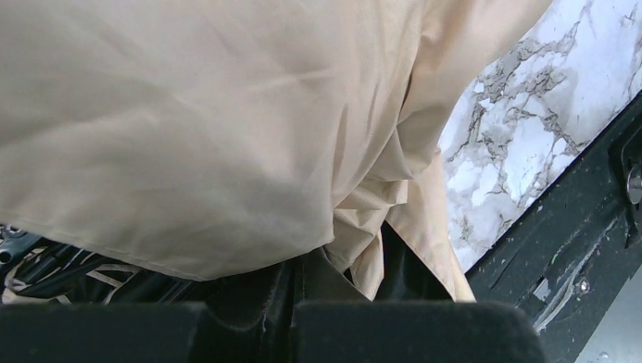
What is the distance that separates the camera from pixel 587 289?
0.950 feet

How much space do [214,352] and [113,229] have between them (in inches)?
1.85

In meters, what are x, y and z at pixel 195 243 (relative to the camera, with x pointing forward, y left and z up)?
(0.081, 0.026, -0.013)

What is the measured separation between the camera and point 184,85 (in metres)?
0.071

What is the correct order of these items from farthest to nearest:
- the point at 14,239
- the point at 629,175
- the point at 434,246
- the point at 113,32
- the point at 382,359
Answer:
1. the point at 629,175
2. the point at 434,246
3. the point at 14,239
4. the point at 113,32
5. the point at 382,359

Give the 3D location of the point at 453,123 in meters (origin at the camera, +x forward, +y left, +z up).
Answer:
(0.205, -0.067, 0.029)

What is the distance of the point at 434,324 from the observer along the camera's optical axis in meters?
0.033

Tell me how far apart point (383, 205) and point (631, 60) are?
1.008 ft

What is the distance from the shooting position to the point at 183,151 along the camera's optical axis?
7.2 centimetres

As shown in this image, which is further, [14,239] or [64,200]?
[14,239]

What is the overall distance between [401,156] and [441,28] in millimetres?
38

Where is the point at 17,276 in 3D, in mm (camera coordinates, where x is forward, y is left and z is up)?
(107, 83, -26)

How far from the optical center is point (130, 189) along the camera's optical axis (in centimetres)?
7.3

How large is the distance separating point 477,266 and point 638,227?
20.7 centimetres

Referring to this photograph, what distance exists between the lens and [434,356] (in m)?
0.031

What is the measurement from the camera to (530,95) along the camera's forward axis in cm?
24.2

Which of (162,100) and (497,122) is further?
(497,122)

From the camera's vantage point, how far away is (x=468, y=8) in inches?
4.41

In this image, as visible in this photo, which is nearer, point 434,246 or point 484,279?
point 434,246

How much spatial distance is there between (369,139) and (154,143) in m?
0.054

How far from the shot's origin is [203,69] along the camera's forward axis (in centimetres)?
7.3

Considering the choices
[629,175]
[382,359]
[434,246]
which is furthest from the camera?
[629,175]
